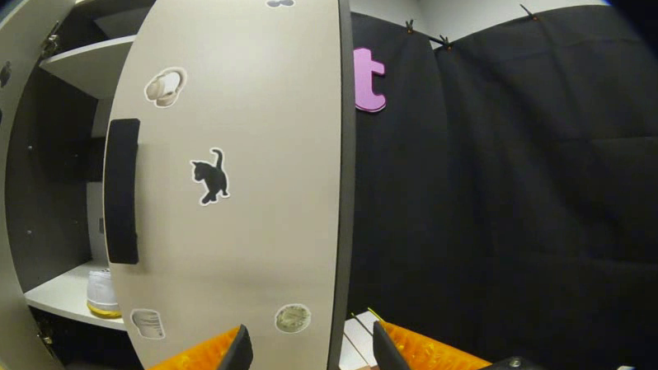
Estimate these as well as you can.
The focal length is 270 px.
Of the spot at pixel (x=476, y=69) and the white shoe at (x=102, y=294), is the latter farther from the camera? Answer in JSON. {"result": false}
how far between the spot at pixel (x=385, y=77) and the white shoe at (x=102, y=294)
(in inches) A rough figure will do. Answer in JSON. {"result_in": 42}
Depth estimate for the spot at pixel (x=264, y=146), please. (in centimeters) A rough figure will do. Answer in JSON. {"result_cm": 27}
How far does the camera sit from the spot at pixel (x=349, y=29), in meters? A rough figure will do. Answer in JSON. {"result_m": 0.31}
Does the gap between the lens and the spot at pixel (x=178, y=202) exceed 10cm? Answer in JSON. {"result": true}
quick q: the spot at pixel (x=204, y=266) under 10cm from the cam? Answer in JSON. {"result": false}
